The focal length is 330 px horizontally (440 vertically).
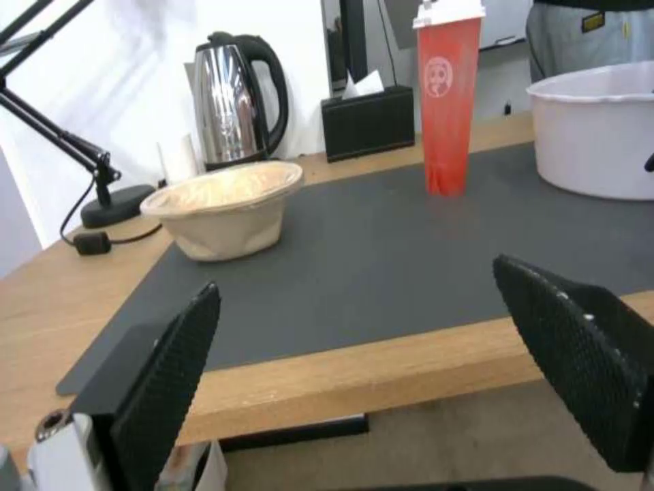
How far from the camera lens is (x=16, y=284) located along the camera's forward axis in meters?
0.481

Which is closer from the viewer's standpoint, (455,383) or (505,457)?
(455,383)

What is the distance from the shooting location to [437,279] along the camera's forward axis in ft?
1.005

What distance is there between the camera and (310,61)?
0.796 meters

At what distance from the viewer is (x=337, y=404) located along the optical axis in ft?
0.734

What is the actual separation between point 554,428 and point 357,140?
1048 millimetres

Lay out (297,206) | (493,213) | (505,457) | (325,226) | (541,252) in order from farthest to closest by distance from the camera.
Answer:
(505,457)
(297,206)
(325,226)
(493,213)
(541,252)

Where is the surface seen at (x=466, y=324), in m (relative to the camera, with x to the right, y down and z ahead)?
(0.108, 0.040, 0.253)

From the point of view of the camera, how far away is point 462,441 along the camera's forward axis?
1.138 meters

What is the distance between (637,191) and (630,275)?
0.134 meters

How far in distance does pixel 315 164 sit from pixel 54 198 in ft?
2.386

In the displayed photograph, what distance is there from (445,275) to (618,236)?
0.581 feet

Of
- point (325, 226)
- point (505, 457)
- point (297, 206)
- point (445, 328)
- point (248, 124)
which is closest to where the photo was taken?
point (445, 328)

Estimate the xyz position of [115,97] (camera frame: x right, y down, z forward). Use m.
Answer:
(-0.525, -0.293, 0.821)

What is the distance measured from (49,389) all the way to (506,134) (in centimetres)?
80.0

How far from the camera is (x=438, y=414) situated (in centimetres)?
122.6

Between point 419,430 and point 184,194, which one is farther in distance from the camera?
point 419,430

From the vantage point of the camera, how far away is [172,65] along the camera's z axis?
799 millimetres

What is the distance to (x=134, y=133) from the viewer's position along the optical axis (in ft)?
2.785

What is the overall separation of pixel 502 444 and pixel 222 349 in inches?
45.90

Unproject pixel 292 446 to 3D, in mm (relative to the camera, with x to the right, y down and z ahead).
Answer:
(-117, 519, 1192)

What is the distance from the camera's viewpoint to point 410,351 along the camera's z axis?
9.34 inches

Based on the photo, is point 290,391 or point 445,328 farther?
point 445,328
